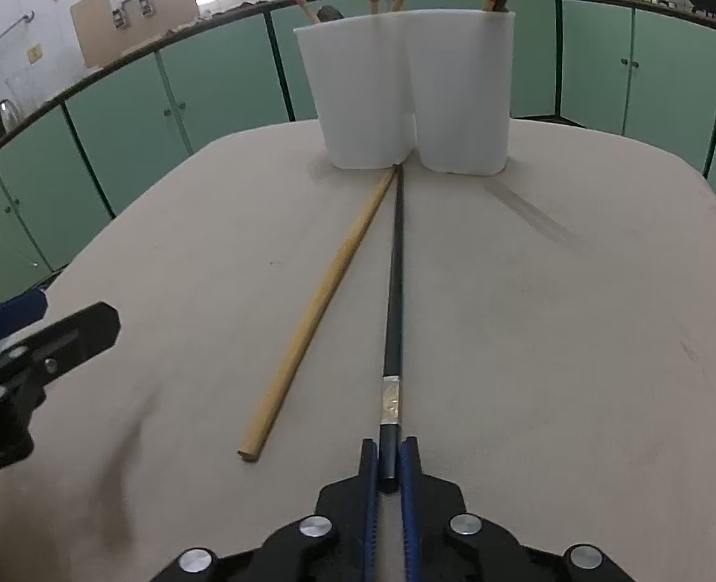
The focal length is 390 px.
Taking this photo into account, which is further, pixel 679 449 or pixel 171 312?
pixel 171 312

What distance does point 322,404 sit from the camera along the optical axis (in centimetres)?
14.1

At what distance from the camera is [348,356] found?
157 millimetres

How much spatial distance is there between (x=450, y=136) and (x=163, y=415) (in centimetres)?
24.2

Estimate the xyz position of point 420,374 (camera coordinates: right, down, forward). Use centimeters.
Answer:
(2.3, 3.1, 14.4)

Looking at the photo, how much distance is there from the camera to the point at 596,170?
25.9 centimetres

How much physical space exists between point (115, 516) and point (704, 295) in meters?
0.29

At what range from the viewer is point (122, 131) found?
50.63 inches

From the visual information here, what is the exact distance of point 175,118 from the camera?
133.9 centimetres

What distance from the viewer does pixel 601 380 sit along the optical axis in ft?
0.41

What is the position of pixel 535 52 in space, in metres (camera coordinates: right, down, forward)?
(0.835, -1.237, 1.544)

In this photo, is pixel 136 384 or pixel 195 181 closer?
pixel 136 384

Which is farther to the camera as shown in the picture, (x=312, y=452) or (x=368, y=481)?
(x=312, y=452)

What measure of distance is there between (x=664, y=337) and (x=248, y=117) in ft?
5.28

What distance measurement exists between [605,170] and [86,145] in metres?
1.74

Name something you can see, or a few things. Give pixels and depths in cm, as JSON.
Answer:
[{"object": "white holder", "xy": [407, 102], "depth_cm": 25.9}, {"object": "black chopstick", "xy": [396, 274], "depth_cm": 18.8}, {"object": "wooden chopstick", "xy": [318, 305], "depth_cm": 17.9}]

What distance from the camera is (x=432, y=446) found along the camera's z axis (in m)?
0.12

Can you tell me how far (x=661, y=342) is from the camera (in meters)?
0.13
